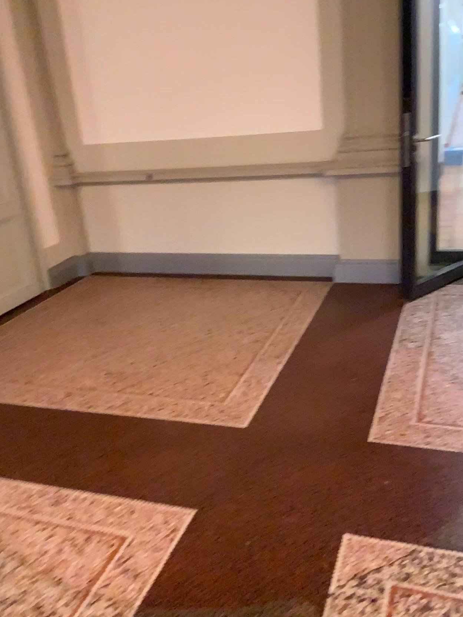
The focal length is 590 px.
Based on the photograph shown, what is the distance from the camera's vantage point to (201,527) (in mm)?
2159

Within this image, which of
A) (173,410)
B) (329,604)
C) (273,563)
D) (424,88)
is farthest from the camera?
(424,88)

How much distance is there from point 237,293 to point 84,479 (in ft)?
7.29

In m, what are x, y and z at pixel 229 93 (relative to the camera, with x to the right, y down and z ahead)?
(-0.02, -1.60, 4.35)

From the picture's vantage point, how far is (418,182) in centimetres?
399

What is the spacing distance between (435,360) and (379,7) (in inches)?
90.4

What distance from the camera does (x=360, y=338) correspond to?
3.51 metres

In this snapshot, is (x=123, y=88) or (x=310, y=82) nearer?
(x=310, y=82)

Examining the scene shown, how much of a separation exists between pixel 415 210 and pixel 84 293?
2.62 m

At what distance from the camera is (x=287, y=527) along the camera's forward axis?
6.93 feet

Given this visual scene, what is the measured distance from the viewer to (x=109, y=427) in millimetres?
2871

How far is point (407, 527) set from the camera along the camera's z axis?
2.04 m

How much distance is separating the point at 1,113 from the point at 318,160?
2.40 m

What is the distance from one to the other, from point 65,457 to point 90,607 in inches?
34.4

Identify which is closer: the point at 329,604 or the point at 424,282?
the point at 329,604

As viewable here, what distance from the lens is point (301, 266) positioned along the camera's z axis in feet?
15.1

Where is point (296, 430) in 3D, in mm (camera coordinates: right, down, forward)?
(292, 548, 2688)

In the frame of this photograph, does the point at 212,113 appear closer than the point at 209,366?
No

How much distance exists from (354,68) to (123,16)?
181cm

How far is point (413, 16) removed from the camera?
391cm

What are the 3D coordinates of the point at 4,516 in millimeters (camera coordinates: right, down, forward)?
(-876, 801, 2333)

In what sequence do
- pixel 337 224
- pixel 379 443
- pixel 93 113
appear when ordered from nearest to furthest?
pixel 379 443, pixel 337 224, pixel 93 113

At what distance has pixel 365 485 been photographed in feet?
7.46
